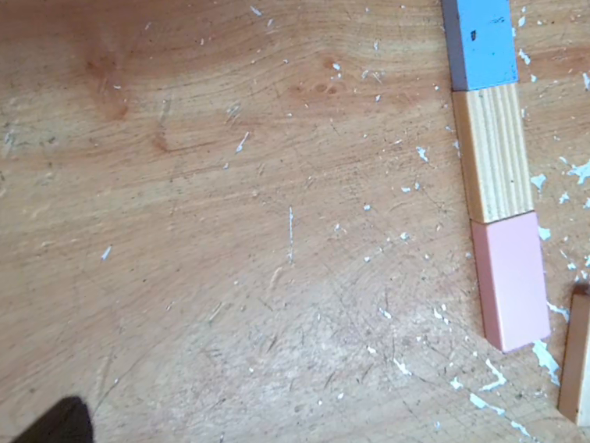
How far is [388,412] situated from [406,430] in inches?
0.56

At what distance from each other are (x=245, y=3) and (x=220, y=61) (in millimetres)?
25

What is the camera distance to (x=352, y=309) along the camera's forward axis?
25.0cm

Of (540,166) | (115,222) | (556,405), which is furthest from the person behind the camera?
(556,405)

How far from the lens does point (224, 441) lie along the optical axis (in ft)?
0.81

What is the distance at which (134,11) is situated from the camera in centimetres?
20.7

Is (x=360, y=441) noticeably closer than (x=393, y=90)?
No

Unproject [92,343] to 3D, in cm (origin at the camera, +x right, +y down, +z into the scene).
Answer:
(-7.8, 4.2, 22.7)

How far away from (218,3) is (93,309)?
0.12 meters

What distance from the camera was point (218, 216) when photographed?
22.9 centimetres

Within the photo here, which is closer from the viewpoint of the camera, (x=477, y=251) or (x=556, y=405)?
(x=477, y=251)

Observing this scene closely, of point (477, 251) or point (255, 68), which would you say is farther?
point (477, 251)

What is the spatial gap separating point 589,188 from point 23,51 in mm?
274

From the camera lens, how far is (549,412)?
0.942 feet

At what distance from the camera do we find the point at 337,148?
0.771ft

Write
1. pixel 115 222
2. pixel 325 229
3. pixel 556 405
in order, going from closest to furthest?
pixel 115 222 < pixel 325 229 < pixel 556 405

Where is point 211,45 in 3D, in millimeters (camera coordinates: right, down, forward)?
(-34, -69, 215)

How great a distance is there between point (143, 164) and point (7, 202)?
4.9 centimetres

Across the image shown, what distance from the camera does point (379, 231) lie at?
9.71 inches

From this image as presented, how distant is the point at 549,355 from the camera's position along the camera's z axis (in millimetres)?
282

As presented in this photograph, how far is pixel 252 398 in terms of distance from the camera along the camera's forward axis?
0.25m

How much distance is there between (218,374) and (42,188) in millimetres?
100

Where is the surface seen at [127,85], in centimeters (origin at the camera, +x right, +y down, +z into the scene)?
(-6.6, -5.2, 21.1)
